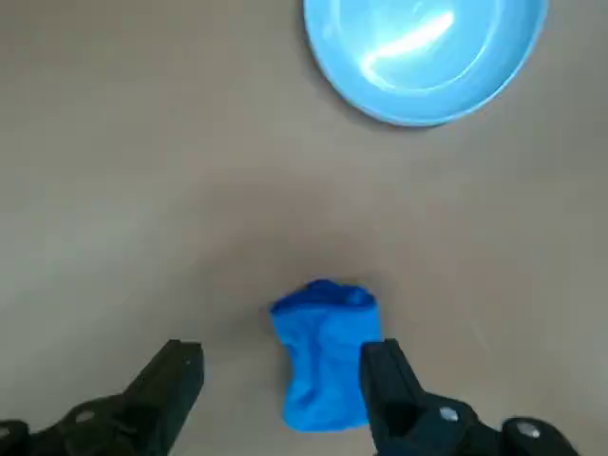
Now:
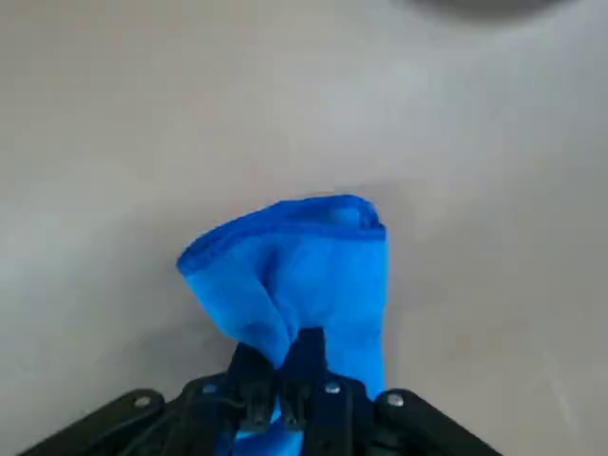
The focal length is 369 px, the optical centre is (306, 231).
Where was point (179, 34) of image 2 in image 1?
[247, 155]
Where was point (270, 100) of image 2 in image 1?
[297, 184]
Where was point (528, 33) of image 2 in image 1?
[435, 132]
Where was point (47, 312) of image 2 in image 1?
[191, 303]
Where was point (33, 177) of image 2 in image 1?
[179, 236]
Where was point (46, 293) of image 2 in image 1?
[190, 294]
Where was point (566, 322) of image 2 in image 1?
[473, 286]
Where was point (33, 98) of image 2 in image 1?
[176, 196]
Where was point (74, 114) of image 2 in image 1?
[197, 202]
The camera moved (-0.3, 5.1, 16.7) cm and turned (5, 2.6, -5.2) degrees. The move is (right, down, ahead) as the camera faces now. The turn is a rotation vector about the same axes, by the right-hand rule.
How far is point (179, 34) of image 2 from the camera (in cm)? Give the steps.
In image 1: (247, 155)
Lens distortion: small
Without the rotation = (247, 155) rotated by (-5, -2.6, 5.2) degrees = (236, 182)
Parallax in y = 182 − 34 = 148 px
Pixels from centre = 182 − 231 = -49 px
Depth = (focal length × move down − pixels from centre × move ahead) / parallax = (369 × 5.1 − (-49) × 16.7) / 148 = (1881.9 − (-818.3)) / 148 = 2700.2 / 148 = 18.2 cm
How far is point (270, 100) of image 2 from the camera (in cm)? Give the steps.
In image 1: (297, 184)
Lens distortion: small
Without the rotation = (297, 184) rotated by (-5, -2.6, 5.2) degrees = (283, 215)
Parallax in y = 215 − 100 = 115 px
Pixels from centre = 215 − 231 = -16 px
Depth = (focal length × move down − pixels from centre × move ahead) / parallax = (369 × 5.1 − (-16) × 16.7) / 115 = (1881.9 − (-267.2)) / 115 = 2149.1 / 115 = 18.7 cm
